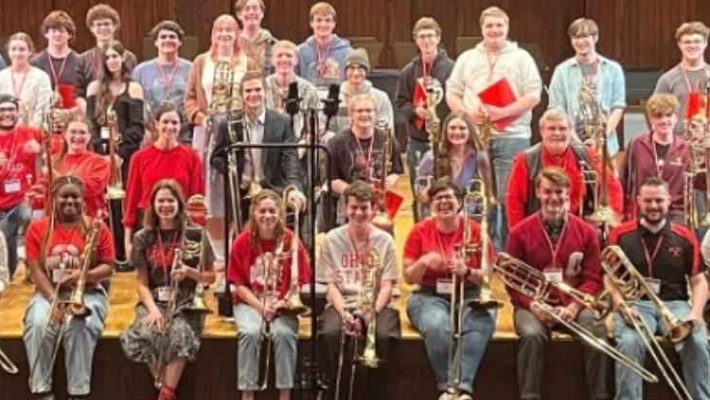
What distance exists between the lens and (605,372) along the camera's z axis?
8633 millimetres

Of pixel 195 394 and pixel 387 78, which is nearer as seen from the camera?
pixel 195 394

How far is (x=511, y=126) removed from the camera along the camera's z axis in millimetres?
10758

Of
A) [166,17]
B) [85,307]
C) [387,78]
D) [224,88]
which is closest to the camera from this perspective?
[85,307]

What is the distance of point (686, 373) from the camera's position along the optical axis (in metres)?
8.61

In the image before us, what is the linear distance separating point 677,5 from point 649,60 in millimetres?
485

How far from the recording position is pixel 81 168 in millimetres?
10045

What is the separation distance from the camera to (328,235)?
8.88 meters

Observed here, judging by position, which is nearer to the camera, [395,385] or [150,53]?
[395,385]

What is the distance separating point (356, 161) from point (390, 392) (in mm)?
1741

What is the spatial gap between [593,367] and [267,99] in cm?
284

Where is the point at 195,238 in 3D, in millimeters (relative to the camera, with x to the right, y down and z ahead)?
(-731, 178, 8838)

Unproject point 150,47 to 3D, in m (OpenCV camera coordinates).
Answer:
(-1.45, -1.08, 13.66)

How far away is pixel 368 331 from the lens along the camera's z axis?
8649mm

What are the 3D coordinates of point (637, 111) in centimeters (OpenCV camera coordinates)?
(190, -60, 1314)

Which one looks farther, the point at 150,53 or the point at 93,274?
the point at 150,53

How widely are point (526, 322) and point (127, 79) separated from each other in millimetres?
3322

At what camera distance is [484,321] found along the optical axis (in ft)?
28.5

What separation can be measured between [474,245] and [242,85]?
6.16 ft

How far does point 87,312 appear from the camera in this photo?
8.69m

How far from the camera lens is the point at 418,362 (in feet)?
29.0

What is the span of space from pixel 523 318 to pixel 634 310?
500 mm

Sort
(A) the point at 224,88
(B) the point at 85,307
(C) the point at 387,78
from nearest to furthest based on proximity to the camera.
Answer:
(B) the point at 85,307
(A) the point at 224,88
(C) the point at 387,78
